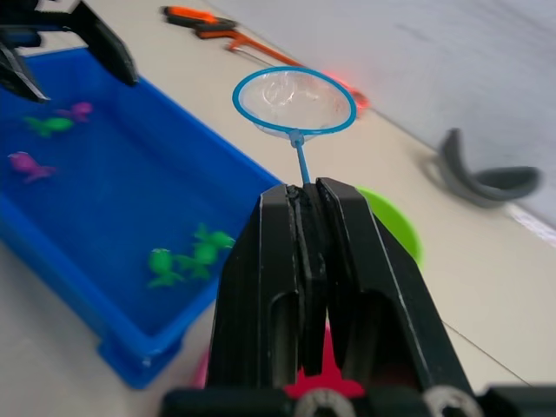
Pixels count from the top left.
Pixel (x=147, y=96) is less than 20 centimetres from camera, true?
Nope.
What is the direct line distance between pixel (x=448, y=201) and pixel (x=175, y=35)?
About 58.4 centimetres, straight-line.
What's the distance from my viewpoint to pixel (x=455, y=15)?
55.7 centimetres or so.
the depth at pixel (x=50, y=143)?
Somewhere near 33.2 centimetres.
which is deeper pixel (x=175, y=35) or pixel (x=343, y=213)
Pixel (x=175, y=35) is farther.
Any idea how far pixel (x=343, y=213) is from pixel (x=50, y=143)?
roughly 35.9 centimetres
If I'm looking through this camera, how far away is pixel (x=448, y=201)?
Approximately 57.8 centimetres.
